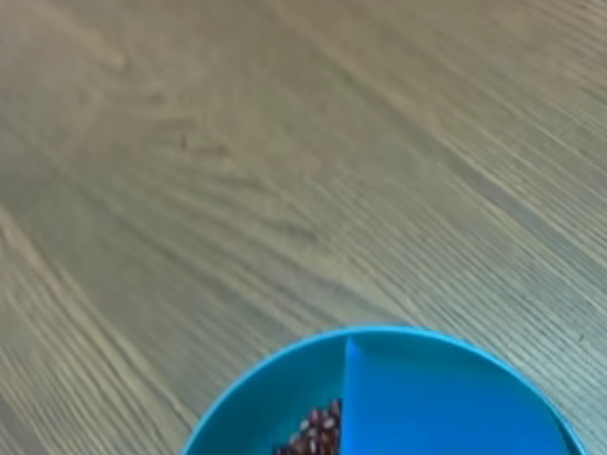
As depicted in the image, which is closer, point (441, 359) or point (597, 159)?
point (441, 359)

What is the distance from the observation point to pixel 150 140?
0.45m

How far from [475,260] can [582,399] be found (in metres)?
0.09

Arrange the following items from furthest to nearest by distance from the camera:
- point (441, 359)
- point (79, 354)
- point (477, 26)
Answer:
point (477, 26), point (79, 354), point (441, 359)

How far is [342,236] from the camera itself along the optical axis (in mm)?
396

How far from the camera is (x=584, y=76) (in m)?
0.40

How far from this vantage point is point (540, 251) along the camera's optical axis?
0.37 m

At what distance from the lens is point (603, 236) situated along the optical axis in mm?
364

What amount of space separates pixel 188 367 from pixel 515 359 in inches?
7.07

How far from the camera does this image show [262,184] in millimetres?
419

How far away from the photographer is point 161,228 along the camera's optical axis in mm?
422

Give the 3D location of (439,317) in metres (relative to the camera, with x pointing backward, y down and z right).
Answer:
(-0.367, 0.049, 0.075)

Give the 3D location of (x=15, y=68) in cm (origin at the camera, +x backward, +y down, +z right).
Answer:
(-48.9, -10.7, -19.3)

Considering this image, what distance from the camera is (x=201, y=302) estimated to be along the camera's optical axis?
0.40 metres

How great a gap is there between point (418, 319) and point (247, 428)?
122 mm

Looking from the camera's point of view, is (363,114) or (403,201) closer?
(403,201)

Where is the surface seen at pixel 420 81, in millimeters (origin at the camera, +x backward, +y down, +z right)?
(-423, -90, 73)

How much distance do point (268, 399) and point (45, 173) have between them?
246mm

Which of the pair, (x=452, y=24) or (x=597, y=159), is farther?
(x=452, y=24)

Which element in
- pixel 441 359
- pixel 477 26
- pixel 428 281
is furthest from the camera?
pixel 477 26

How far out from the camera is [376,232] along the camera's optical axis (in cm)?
39.2

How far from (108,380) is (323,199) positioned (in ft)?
0.53

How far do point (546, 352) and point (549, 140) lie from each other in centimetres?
12.6
